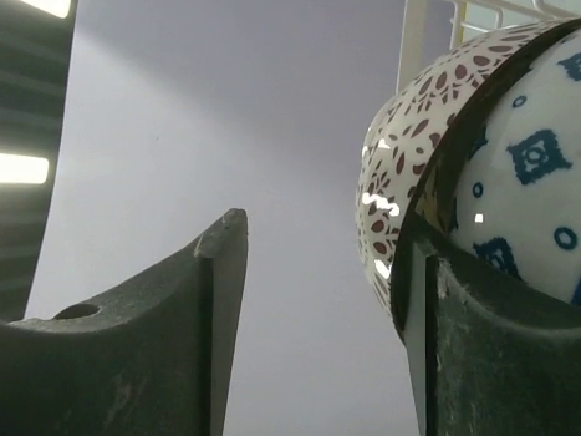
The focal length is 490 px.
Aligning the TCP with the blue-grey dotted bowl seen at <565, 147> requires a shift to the right.
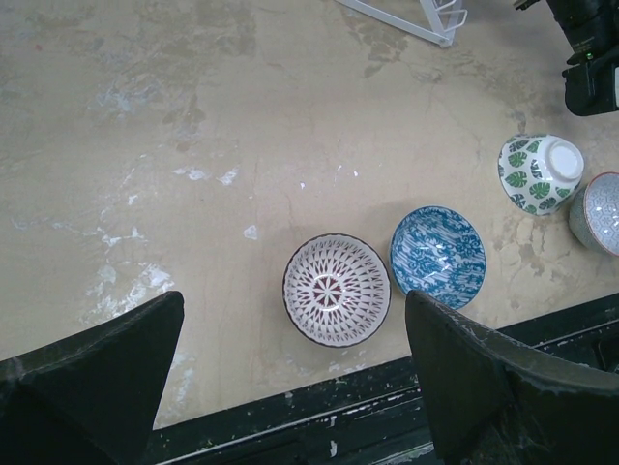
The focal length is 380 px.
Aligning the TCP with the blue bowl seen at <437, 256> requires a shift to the right.
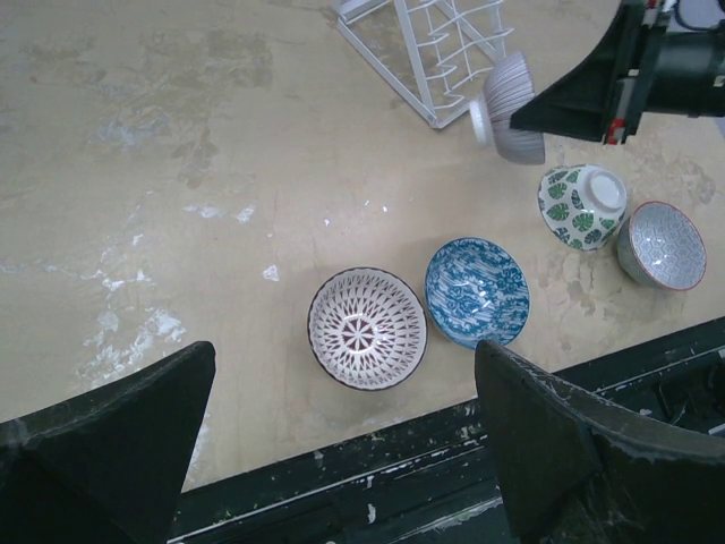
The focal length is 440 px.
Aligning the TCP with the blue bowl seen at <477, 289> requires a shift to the right.
